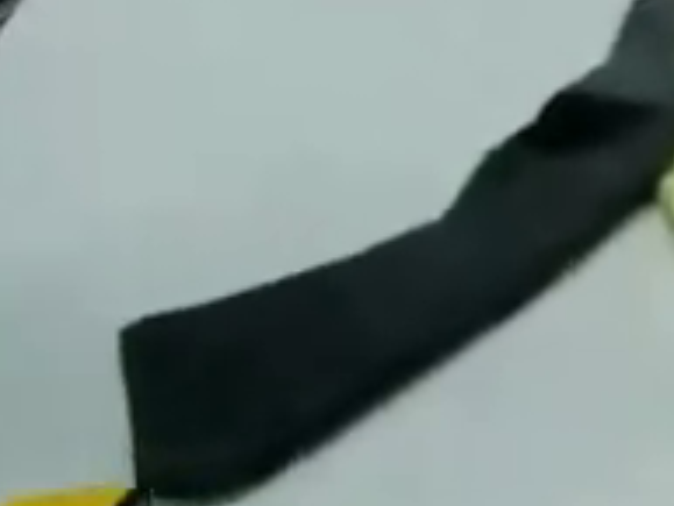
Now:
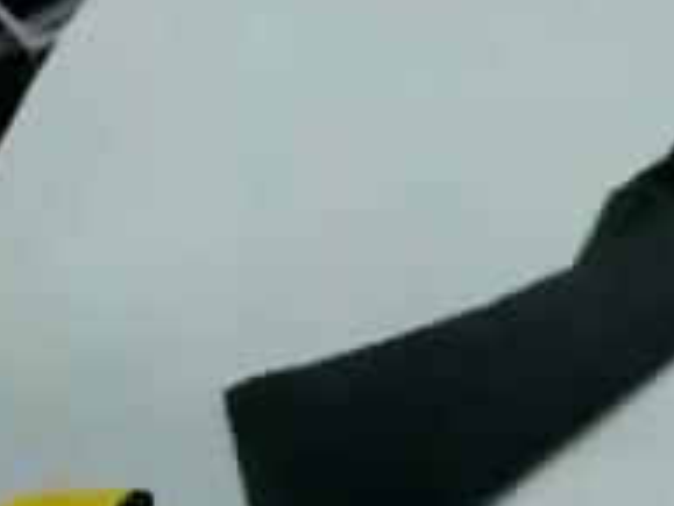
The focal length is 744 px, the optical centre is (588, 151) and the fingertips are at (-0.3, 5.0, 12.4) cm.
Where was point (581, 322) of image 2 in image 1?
[442, 268]
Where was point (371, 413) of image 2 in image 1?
[247, 348]
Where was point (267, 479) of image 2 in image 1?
[150, 406]
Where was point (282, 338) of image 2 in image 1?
[178, 285]
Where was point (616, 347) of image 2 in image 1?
[472, 289]
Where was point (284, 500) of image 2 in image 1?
[165, 425]
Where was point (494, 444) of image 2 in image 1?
[351, 375]
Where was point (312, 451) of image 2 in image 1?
[194, 381]
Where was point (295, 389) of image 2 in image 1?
[183, 327]
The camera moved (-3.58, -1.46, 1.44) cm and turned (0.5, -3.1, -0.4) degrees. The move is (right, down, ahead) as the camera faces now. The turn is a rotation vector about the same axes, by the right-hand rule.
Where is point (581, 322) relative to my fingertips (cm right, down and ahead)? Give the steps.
Same point in image 1: (442, 268)
Lens distortion: small
Without the rotation = (442, 268) rotated by (-0.5, 3.1, 0.4) degrees = (482, 273)
Disparity in x = 482 - 581 = -99 px
Pixels from centre = 482 - 588 = -106 px
Depth = (focal length × move right - pixels from centre × move ahead) / disparity = (744 × (-3.58) - (-106) × 1.44) / (-99) = (-2663.52 - (-152.64)) / (-99) = -2510.88 / (-99) = 25.4 cm
Right of the camera ≈ -0.2 cm
Down from the camera ≈ 6.0 cm
Offset = (right, down, depth) - fingertips = (-0.2, 6.0, 25.4) - (-0.3, 5.0, 12.4) = (0.1, 1.0, 13.0) cm
Between the fingers? no
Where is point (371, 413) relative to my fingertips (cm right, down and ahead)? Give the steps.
Same point in image 1: (247, 348)
Lens distortion: too large to triangulate
Depth by eye ≈ 22.2 cm
Right of the camera ≈ -7.0 cm
Down from the camera ≈ 8.5 cm
Offset = (right, down, depth) - fingertips = (-7.0, 8.5, 22.2) - (-0.3, 5.0, 12.4) = (-6.7, 3.5, 9.8) cm
Between the fingers? no
